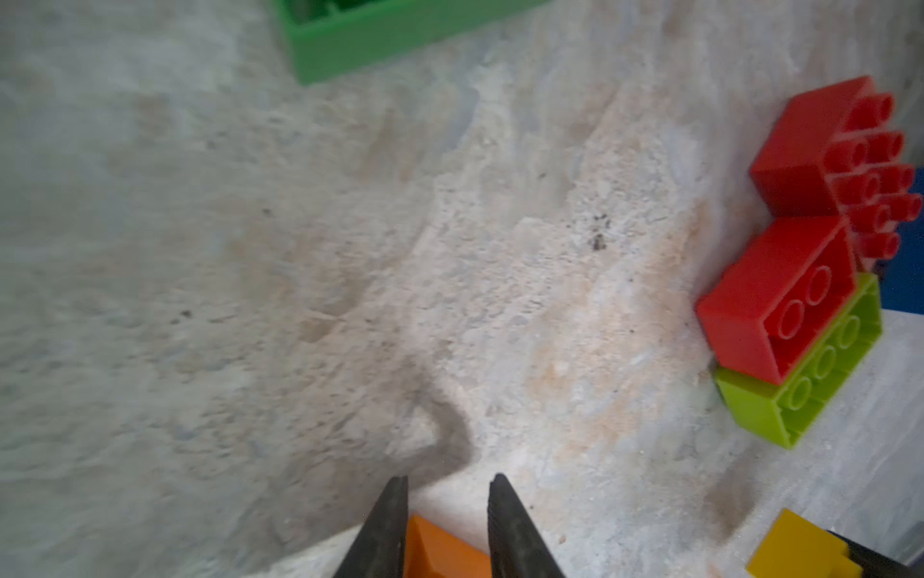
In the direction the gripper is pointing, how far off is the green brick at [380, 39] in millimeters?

14 mm

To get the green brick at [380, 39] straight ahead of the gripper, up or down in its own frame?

Up

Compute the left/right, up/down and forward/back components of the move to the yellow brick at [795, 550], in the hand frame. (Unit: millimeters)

Right by 167 mm, then down by 81 mm, then forward by 26 mm

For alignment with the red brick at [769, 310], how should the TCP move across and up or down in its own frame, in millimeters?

Right by 101 mm, then up by 40 mm

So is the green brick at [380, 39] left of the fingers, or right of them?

Left

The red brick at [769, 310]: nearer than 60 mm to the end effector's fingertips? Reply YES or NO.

NO

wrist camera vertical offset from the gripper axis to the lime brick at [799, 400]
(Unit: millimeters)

Up by 1 mm

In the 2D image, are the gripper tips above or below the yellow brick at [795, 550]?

Above

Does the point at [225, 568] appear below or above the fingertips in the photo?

Below

